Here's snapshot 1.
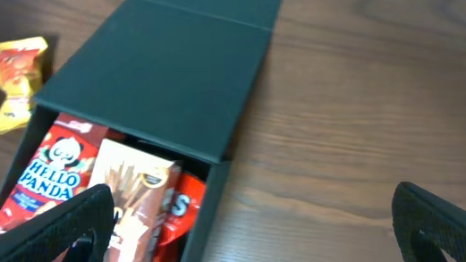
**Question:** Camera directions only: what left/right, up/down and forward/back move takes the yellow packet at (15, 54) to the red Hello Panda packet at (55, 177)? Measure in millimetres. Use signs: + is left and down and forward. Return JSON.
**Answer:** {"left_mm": -106, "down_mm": 131, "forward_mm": -82}

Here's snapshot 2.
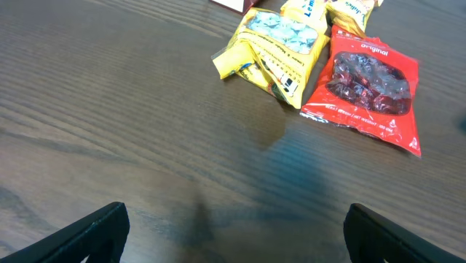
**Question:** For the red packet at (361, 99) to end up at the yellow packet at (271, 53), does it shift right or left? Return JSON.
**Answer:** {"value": "left"}

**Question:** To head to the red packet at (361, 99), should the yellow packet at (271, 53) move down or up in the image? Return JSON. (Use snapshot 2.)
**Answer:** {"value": "down"}

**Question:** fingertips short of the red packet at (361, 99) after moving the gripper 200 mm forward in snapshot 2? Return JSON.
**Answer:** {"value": false}

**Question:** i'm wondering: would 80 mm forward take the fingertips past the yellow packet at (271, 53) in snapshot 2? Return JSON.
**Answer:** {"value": false}

